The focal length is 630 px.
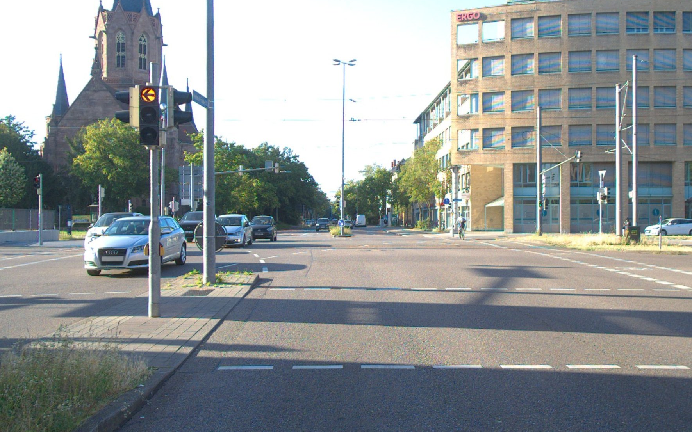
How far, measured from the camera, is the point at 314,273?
50.8 ft

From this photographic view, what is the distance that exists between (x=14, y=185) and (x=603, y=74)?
55561 mm

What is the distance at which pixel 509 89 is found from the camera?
63954mm

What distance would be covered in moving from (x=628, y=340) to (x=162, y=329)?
582cm

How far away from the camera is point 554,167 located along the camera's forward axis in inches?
2688

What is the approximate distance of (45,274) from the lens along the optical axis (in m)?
16.9

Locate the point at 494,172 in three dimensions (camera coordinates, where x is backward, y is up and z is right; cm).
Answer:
(-7566, 503, 1795)

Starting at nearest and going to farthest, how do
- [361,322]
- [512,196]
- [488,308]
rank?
1. [361,322]
2. [488,308]
3. [512,196]

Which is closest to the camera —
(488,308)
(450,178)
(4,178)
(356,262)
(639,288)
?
(488,308)

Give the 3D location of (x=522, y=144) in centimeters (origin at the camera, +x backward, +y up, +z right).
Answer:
(-6377, 696, 1791)

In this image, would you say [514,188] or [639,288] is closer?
[639,288]

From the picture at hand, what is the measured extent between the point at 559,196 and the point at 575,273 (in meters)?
50.7

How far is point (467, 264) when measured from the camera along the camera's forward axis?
1797 centimetres

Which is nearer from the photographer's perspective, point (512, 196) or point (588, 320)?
point (588, 320)

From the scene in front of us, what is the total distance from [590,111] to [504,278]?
53.4 m

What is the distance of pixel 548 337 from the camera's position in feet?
25.5

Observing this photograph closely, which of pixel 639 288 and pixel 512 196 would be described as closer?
pixel 639 288

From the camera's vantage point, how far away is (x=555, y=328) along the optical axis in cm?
835

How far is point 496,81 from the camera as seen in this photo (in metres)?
64.4

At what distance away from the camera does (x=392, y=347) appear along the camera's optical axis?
7199mm

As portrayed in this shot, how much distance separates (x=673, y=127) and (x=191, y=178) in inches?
1837

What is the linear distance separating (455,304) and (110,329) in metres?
5.36

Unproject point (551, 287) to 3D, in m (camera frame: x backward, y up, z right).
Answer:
(-12.70, -1.38, 4.17)
